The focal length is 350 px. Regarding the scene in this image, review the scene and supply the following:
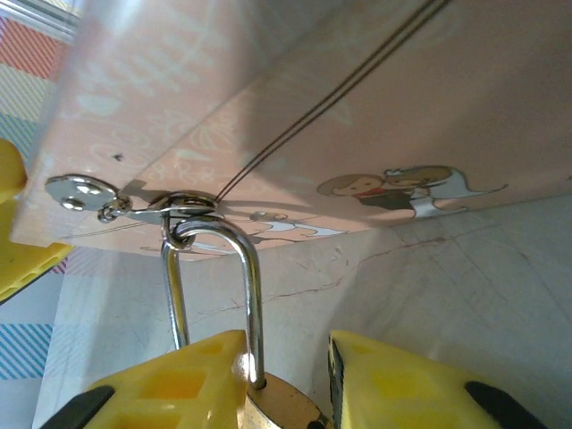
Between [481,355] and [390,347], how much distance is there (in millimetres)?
20

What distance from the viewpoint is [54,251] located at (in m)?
0.174

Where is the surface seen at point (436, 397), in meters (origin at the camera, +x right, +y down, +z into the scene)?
(0.027, 0.032, 0.061)

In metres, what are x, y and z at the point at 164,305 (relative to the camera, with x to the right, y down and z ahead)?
(-0.075, 0.057, 0.222)

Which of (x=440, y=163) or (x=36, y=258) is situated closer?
(x=440, y=163)

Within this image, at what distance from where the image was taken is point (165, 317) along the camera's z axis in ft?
0.708

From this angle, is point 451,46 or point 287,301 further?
point 287,301

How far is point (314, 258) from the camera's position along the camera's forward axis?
0.125 metres

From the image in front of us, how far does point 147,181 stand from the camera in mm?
73

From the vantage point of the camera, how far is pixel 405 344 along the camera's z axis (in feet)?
0.301

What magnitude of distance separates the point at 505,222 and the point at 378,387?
0.152 feet

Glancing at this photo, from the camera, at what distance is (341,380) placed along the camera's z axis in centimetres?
7.5

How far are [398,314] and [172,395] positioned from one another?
60 millimetres

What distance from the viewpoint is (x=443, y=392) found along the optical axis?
0.200ft

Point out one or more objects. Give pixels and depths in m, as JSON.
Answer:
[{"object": "hasp", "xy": [161, 207], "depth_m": 0.085}, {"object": "padlock", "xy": [273, 407], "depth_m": 0.092}]

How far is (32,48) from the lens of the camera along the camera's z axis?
63.9 cm

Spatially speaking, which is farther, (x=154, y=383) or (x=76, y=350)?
(x=76, y=350)

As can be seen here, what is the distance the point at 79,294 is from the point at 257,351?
0.432m
